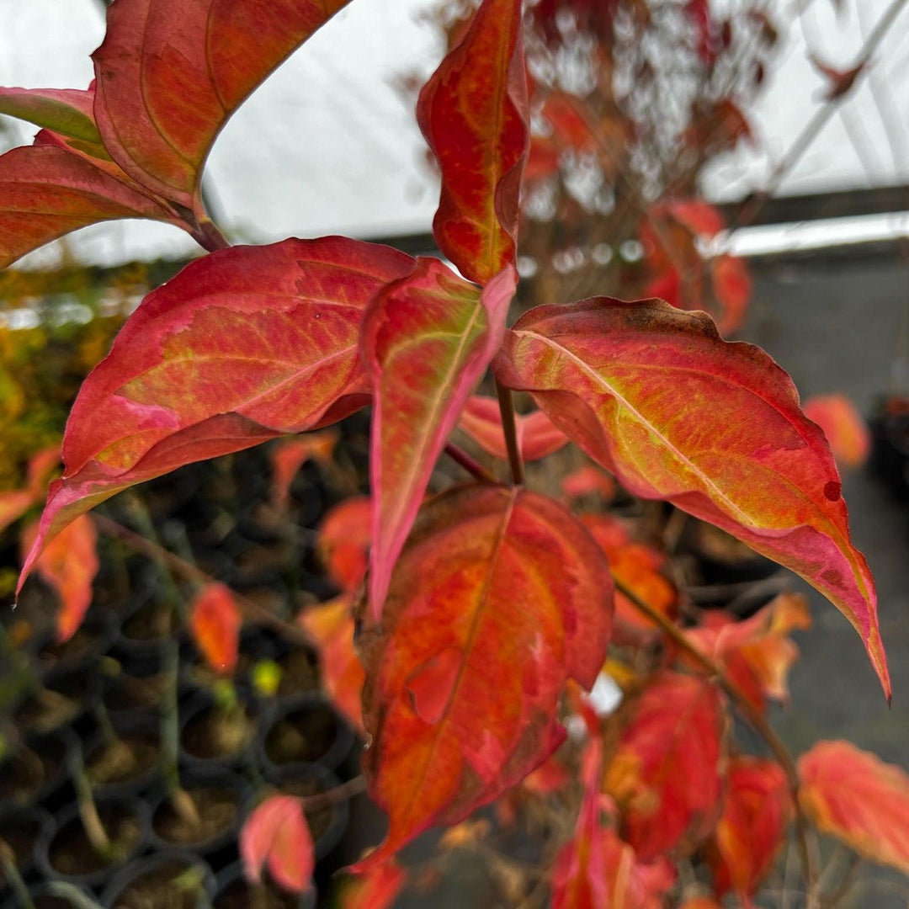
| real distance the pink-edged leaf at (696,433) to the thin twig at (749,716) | 10.0 centimetres |
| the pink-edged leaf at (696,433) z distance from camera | 17.2 centimetres |
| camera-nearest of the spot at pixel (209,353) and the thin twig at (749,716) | the spot at pixel (209,353) |
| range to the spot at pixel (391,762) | 18.9 centimetres |
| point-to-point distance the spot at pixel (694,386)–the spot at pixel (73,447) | 10.0 centimetres |
